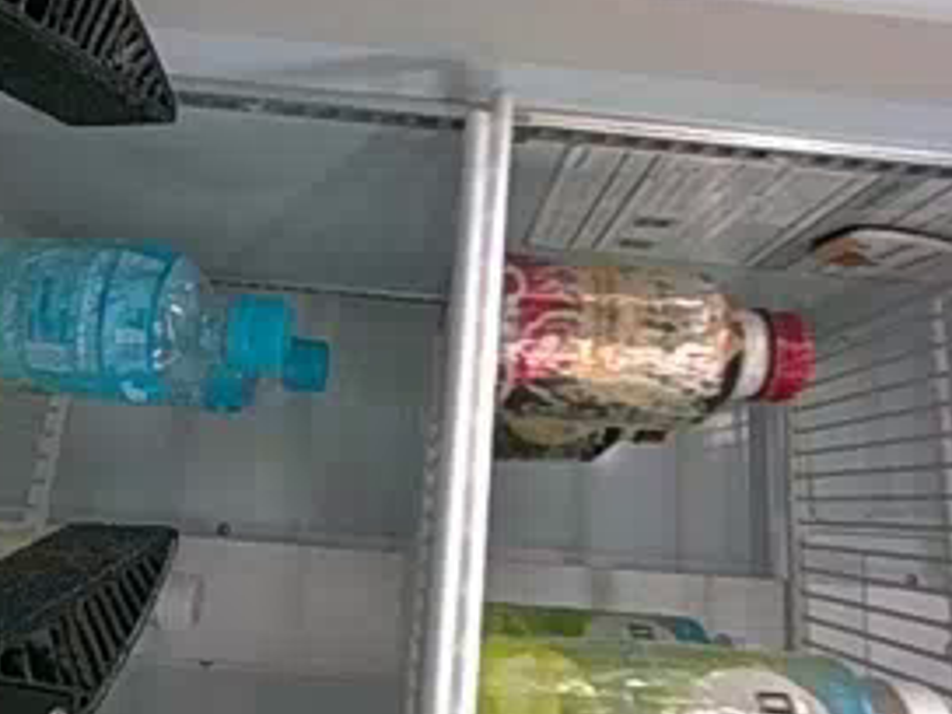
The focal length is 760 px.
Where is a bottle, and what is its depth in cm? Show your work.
Position in the image: (96, 320)
Edges: (46, 391), (57, 244)
Size in the image = sqrt((57 - 46)^2 + (391 - 244)^2) = 147 px
Actual size: about 5.9 cm
Distance = focal length * actual size / size in the image = 760 * 5.9 / 147 = 30.5 cm
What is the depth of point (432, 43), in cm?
27.1
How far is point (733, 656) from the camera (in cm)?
27.4
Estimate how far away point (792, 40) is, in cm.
25.2
